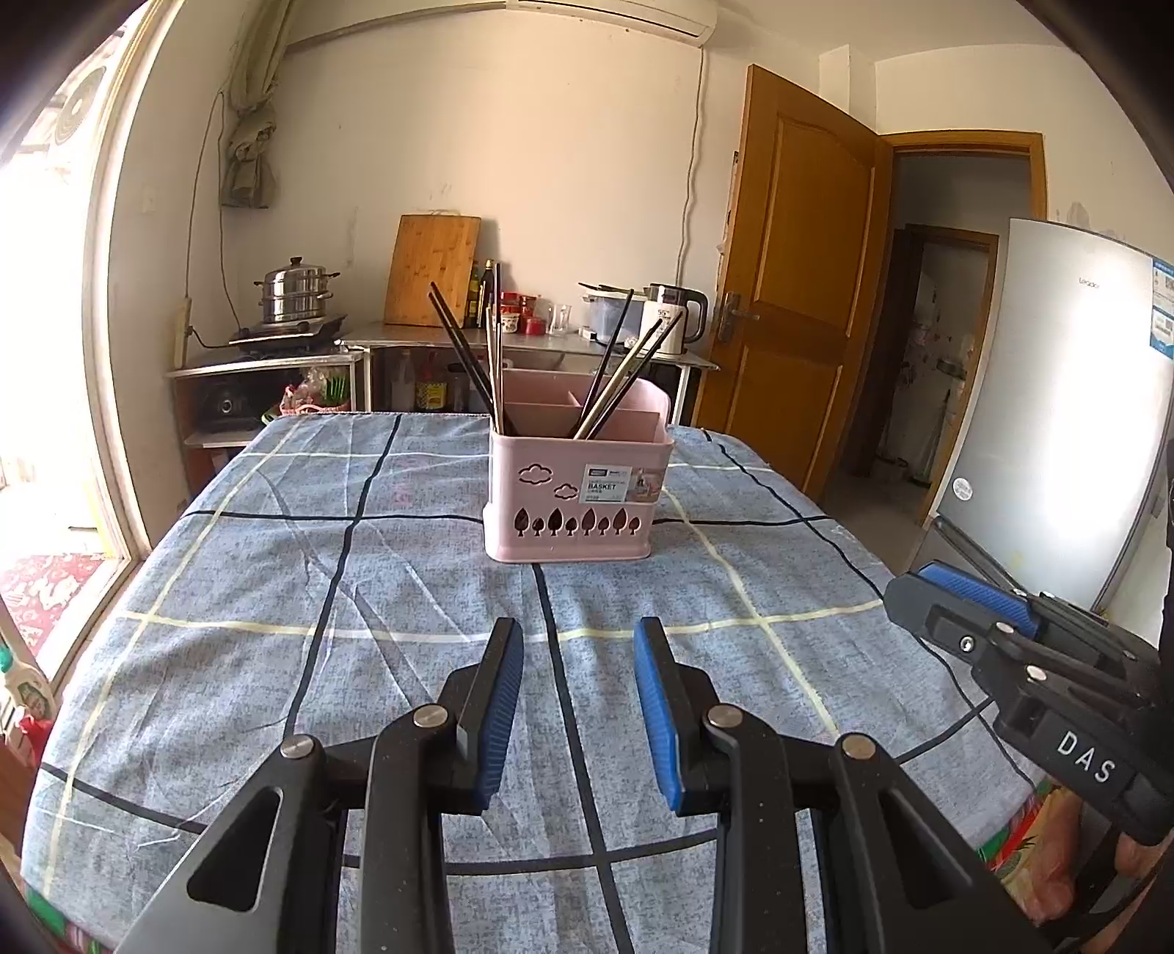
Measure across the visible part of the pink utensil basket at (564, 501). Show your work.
Real size ≈ 14.1 cm
Opposite edges: (490, 463), (663, 479)
Size in the image = √((663 − 490)² + (479 − 463)²) = 174 px
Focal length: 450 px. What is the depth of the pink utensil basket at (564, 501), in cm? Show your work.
Distance from the camera = focal length × real size ÷ size in the image = 450 × 14.1 ÷ 174 = 36.5 cm
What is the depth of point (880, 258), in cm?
137.1
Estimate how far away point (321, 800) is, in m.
0.06
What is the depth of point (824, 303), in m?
1.45
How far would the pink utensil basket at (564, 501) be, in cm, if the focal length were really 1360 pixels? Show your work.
Distance from the camera = focal length × real size ÷ size in the image = 1360 × 14.1 ÷ 174 = 110.2 cm
